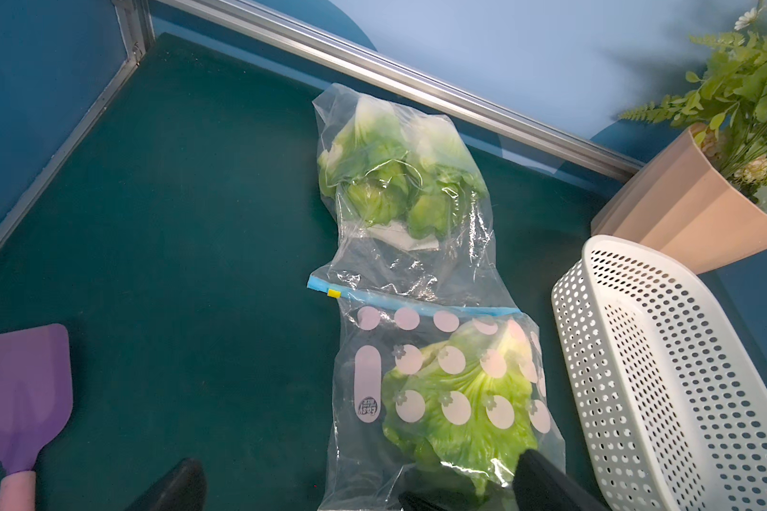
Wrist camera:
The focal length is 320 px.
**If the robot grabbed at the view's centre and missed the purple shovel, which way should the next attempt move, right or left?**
left

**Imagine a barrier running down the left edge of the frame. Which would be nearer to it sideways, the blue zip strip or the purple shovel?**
the purple shovel

